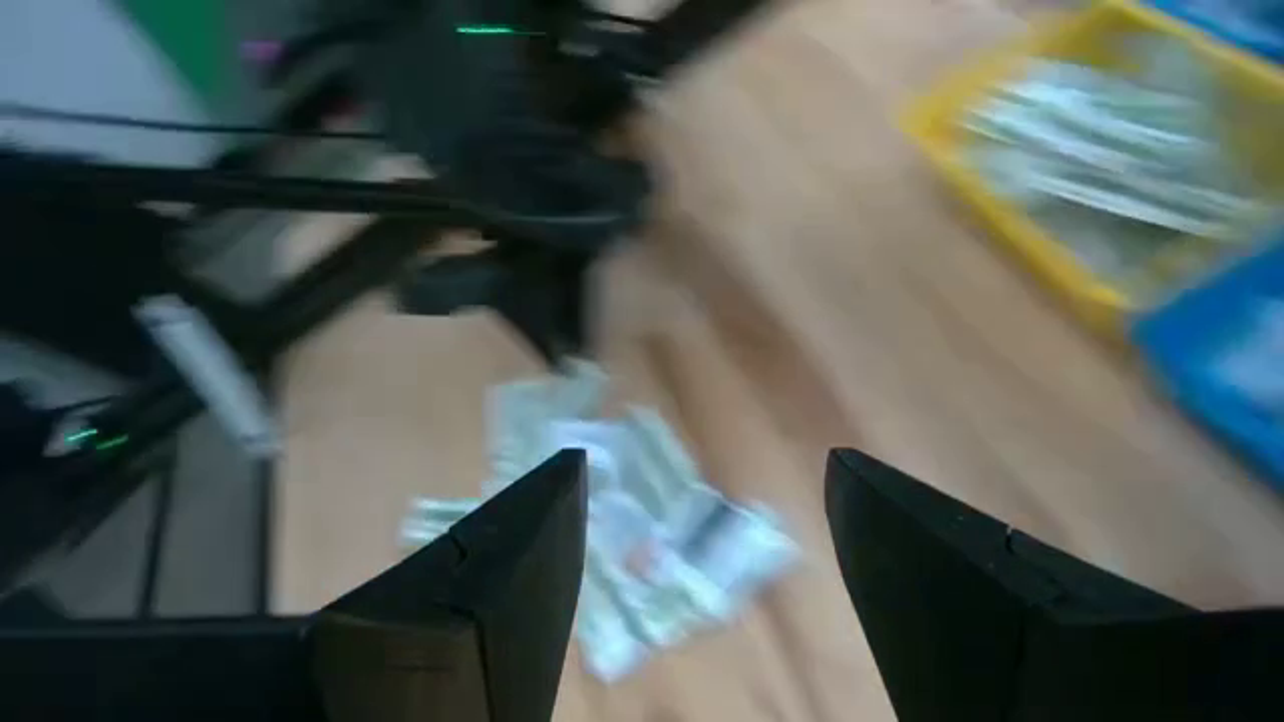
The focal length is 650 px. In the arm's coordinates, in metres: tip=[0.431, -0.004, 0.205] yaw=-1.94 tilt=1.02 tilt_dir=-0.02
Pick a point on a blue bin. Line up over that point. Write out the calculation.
Blue bin: at (1184, 333)
Where the gripper would land: (926, 648)
Error right in the image ≈ 0.122 m
Error up in the image ≈ 0.100 m
Image right, in the arm's axes = (cos(yaw), sin(yaw)) = (cos(-1.94), sin(-1.94)) = (-0.361, -0.933)
Image up, in the arm's axes = (-sin(yaw), cos(yaw)) = (0.933, -0.361)
Move = error right · image right + error up · image up = 0.122 · (-0.361, -0.933) + 0.100 · (0.933, -0.361) = (0.049, -0.150) m
Goal = tip + move = (0.431, -0.004) + (0.049, -0.150) = (0.480, -0.154) m
Distance to move = √(0.049² + (-0.150)²) = 0.158 m
Already lined up (within 0.02 m)? 0.158 ≥ 0.02, so no
